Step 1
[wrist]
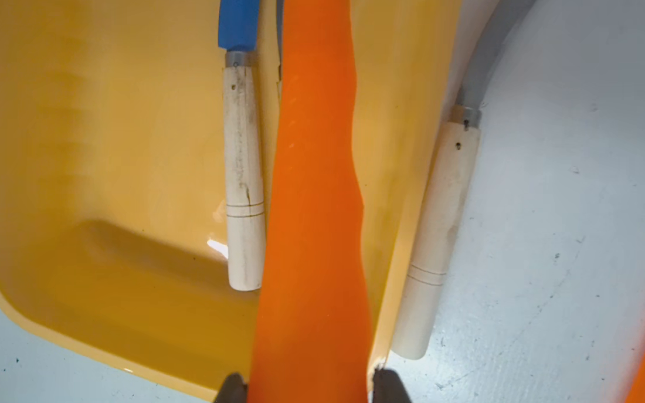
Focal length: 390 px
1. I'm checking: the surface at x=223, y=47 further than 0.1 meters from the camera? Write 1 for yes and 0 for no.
1
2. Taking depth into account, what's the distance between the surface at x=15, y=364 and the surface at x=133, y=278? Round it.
0.14 meters.
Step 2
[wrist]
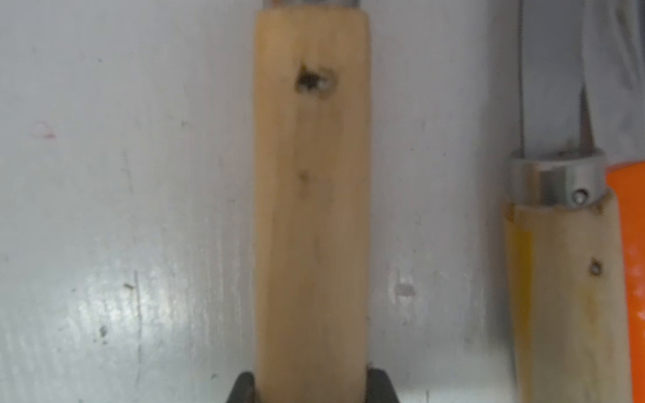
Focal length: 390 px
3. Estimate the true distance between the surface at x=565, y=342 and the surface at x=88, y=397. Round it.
0.11 meters.
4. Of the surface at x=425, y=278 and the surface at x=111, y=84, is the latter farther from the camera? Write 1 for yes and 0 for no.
0
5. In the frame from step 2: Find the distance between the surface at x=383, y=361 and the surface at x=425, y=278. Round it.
0.02 meters.
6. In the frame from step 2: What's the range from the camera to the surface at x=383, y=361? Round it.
0.10 meters.
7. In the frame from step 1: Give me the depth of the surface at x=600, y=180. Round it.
0.22 meters.
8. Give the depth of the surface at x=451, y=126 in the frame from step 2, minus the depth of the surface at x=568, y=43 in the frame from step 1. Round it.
-0.12 meters.
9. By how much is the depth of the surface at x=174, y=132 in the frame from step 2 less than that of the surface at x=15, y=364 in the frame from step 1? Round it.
0.22 meters.
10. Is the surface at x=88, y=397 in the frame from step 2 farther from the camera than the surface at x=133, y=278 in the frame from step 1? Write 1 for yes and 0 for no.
0
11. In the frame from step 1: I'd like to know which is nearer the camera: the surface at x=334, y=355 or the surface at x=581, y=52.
The surface at x=334, y=355.
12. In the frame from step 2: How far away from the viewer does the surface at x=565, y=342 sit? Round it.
0.09 meters.
